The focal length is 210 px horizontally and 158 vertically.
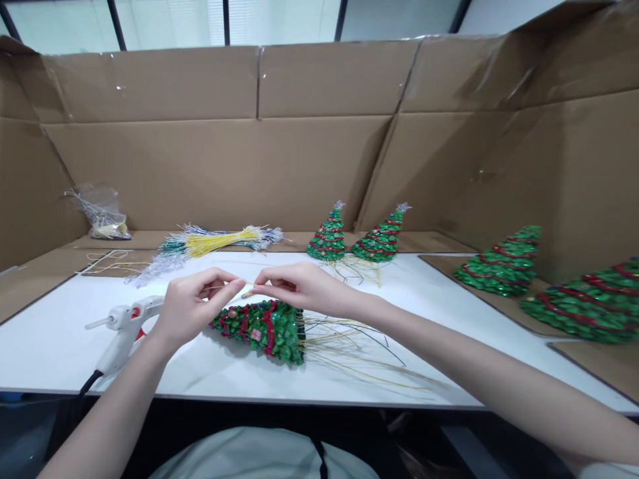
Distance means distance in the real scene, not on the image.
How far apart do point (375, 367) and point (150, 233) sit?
0.733 m

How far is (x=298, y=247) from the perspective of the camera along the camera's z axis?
636 mm

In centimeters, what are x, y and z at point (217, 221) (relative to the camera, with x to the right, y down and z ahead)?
(-33.5, -8.2, 65.4)

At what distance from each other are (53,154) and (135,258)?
473 mm

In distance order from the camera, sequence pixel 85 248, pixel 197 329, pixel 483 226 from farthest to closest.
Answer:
1. pixel 483 226
2. pixel 85 248
3. pixel 197 329

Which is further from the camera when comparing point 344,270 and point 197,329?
point 344,270

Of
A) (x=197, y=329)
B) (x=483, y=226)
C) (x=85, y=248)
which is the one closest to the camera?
(x=197, y=329)

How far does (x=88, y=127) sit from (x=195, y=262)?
0.593m

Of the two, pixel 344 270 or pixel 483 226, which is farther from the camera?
pixel 483 226

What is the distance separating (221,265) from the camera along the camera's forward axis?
1.622 feet

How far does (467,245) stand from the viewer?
82.8 centimetres

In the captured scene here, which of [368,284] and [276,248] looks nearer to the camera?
[368,284]

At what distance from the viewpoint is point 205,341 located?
0.278 meters

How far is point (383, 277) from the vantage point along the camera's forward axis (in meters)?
0.557

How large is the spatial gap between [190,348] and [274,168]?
0.608m

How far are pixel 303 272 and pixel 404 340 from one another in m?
0.123

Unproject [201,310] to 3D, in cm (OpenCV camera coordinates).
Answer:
(-11.4, 9.7, 18.6)

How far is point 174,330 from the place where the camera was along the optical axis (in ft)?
0.560

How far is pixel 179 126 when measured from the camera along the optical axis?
1.580ft

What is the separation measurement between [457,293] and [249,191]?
58.6cm

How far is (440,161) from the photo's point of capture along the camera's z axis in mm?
740

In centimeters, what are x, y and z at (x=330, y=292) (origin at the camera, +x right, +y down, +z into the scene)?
(1.0, 7.3, 23.5)

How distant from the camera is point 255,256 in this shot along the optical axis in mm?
556
